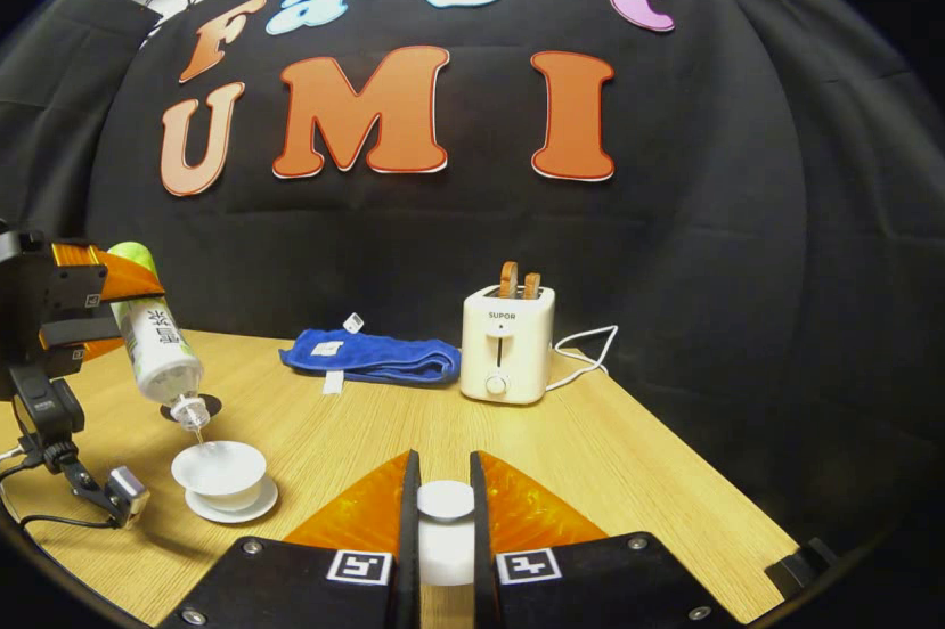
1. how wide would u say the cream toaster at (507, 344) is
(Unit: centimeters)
12.4 centimeters.
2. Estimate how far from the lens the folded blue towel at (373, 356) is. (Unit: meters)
0.630 meters.
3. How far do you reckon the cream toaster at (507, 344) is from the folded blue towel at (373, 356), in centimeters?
26.5 centimeters.
